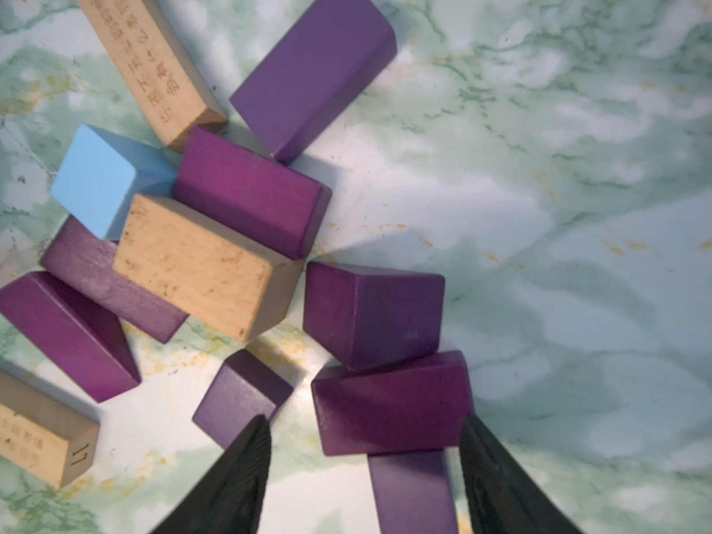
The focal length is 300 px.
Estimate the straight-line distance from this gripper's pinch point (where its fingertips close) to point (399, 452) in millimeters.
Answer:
27

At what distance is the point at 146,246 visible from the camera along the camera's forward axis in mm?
108

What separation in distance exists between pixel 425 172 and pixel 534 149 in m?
0.040

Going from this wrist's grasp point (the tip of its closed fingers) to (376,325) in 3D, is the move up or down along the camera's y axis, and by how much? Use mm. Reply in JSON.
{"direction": "up", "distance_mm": 31}

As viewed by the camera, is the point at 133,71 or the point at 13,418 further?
the point at 13,418

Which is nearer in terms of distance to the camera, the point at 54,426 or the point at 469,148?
the point at 469,148

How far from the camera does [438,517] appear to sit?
109 millimetres

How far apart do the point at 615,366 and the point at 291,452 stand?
0.133 metres

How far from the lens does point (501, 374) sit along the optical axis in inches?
4.59

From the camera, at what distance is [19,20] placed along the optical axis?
0.145m

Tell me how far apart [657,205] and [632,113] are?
0.032 meters

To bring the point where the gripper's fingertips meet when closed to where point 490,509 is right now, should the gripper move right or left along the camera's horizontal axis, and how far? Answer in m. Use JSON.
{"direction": "right", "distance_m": 0.034}

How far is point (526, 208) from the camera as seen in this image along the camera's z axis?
4.40 inches

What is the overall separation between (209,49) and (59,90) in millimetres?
81

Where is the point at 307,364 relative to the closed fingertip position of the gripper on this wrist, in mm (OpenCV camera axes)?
(-22, -10, 34)

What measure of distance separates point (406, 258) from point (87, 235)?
133 millimetres

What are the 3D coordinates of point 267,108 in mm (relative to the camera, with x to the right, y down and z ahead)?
(-33, -56, 112)

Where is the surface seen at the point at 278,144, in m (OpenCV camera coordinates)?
(-0.029, -0.043, 0.112)

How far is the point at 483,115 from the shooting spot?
0.369 feet

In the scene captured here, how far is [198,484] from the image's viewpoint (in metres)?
0.071

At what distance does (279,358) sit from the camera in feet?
0.433

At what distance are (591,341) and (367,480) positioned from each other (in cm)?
10.2

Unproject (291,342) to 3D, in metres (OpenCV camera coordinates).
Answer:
(-0.028, 0.031, 0.131)

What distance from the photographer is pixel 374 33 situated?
0.104 metres

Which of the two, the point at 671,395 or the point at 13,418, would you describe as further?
the point at 13,418
